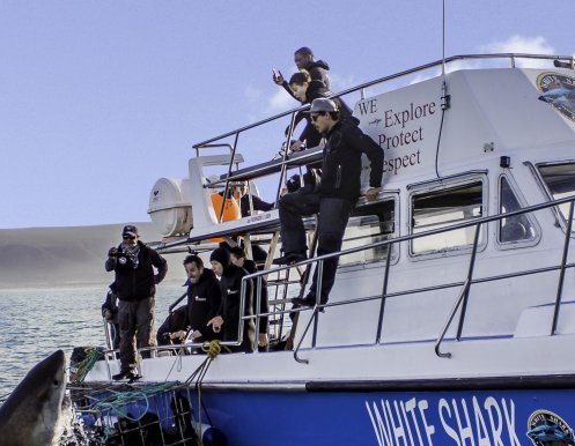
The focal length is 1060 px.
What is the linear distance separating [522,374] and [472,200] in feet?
5.87

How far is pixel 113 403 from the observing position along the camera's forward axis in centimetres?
992

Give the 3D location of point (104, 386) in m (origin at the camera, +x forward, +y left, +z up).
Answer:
(10.93, 1.83, -1.66)

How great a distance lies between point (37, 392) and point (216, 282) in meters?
2.22

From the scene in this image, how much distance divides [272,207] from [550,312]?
153 inches

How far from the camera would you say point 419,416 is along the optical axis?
7.72m

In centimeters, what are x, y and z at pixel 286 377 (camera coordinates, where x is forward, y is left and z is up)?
(896, 1, -131)

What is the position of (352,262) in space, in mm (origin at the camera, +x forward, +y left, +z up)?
(9202, -566, -348)

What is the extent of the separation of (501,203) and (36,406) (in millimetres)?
4608

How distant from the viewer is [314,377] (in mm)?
8616

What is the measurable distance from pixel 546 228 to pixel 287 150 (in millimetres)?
3267

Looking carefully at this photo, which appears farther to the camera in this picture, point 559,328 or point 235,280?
point 235,280

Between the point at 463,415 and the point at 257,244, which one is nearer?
the point at 463,415

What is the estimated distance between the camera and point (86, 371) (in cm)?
1254

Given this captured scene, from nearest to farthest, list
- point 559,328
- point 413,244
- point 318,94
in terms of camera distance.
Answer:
1. point 559,328
2. point 413,244
3. point 318,94

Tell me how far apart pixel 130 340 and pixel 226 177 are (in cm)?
213

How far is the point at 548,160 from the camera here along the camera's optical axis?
311 inches

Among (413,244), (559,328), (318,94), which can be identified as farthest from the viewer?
(318,94)

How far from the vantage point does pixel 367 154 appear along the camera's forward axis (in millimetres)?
8919

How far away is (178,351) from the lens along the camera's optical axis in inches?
438

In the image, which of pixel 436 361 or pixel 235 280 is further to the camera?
pixel 235 280

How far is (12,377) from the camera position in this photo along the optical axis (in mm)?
21886

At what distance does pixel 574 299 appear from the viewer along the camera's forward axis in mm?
7217
